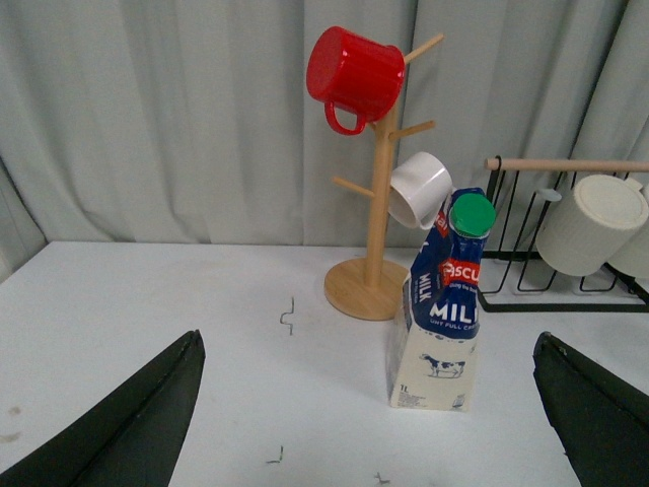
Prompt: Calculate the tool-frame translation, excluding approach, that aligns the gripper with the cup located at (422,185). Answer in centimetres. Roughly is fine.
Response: right: 10 centimetres, down: 10 centimetres

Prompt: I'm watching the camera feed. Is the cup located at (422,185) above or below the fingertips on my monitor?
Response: above

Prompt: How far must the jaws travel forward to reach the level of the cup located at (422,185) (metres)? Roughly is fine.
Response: around 0.36 metres

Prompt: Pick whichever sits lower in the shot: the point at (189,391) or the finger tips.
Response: the point at (189,391)

